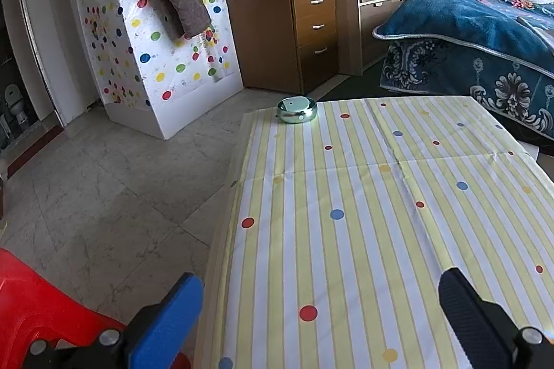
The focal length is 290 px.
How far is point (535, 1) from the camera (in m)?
1.255
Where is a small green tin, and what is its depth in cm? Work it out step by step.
Location: (297, 110)
Edge pixels: (276, 109), (317, 109)
Span in the image = 317 − 276 = 41 px
True span ≈ 6.8 cm
Distance = focal length × true span / span in the image = 290 × 6.8 / 41 = 48.1 cm
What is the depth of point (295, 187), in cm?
35.4
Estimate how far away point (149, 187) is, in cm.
108.5
